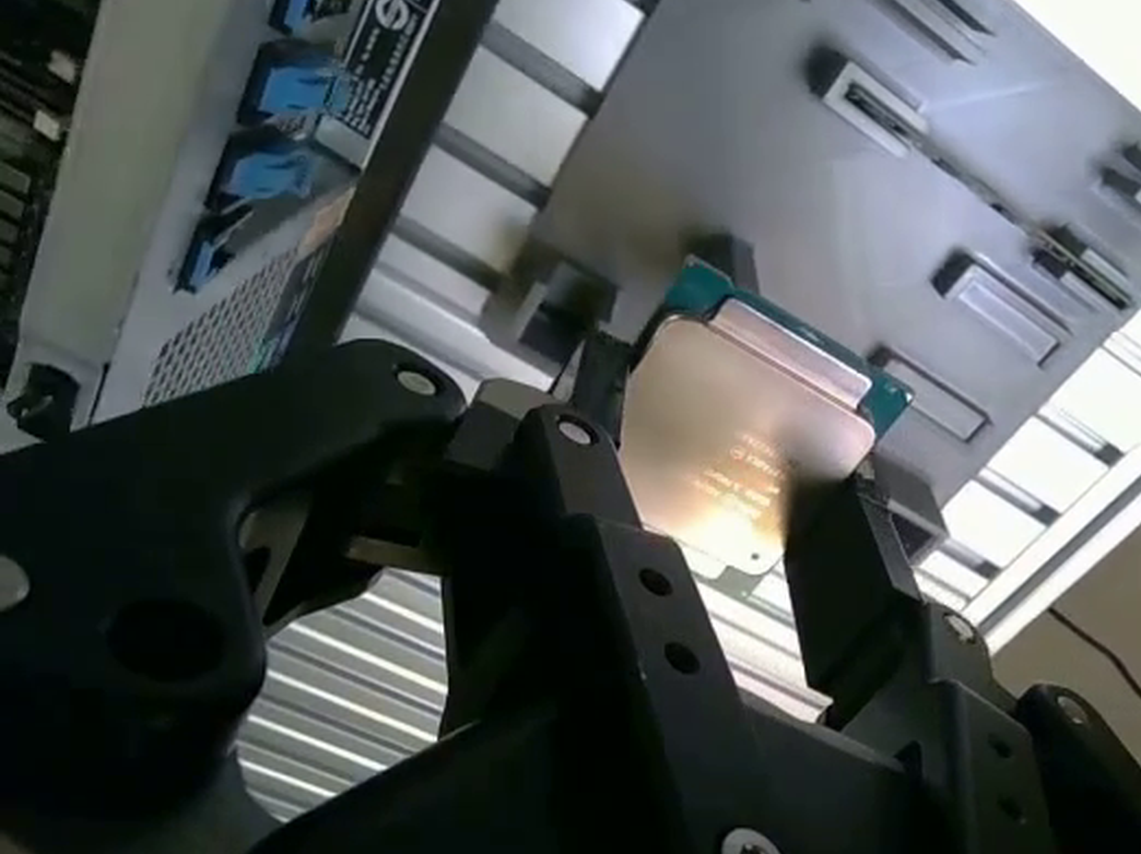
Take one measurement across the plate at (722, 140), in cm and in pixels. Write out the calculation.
Physical size ≈ 21.8 cm
Edge pixels: (650, 16), (1059, 388)
Size in pixels = √((1059 − 650)² + (388 − 16)²) = 553 px
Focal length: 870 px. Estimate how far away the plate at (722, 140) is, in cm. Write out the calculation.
Distance = focal length × physical size / size in pixels = 870 × 21.8 / 553 = 34.3 cm
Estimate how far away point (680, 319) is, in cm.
13.2
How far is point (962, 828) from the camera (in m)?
0.08
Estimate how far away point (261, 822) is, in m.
0.06
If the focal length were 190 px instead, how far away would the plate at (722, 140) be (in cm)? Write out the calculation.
Distance = focal length × physical size / size in pixels = 190 × 21.8 / 553 = 7.5 cm
